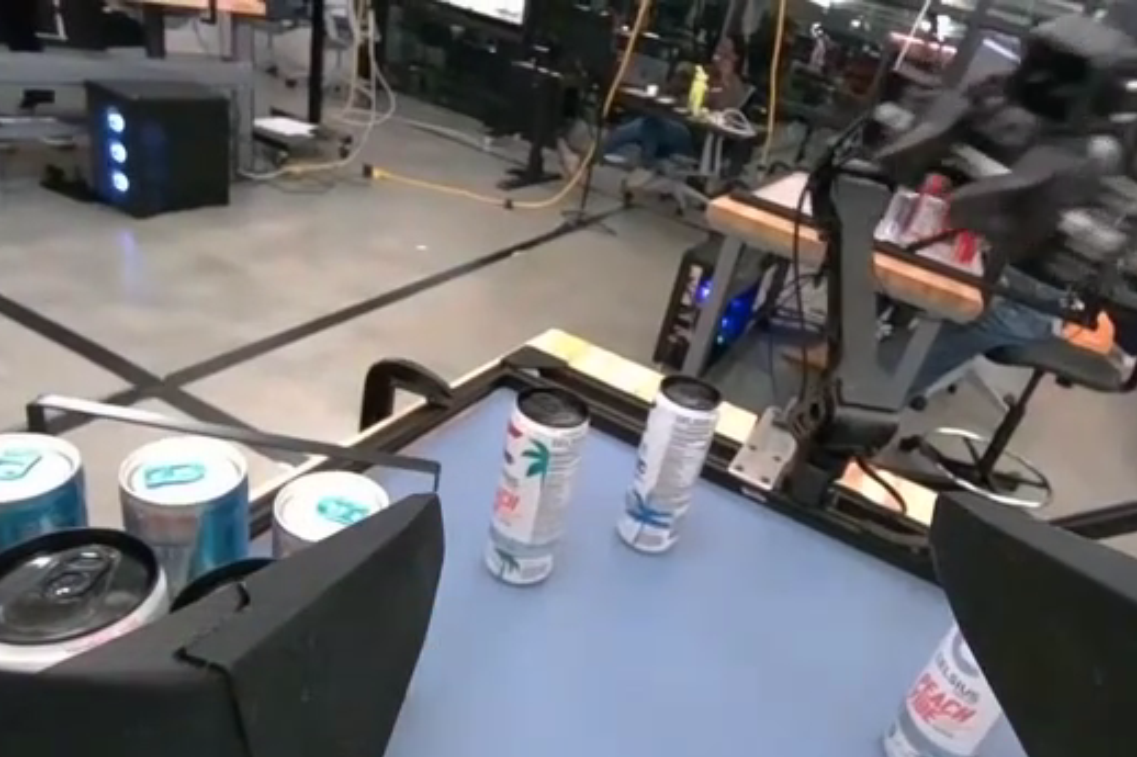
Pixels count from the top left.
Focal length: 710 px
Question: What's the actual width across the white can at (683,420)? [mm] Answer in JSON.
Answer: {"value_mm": 55}

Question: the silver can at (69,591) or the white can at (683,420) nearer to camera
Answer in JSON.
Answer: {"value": "silver can"}

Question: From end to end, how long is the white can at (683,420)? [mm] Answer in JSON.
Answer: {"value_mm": 165}

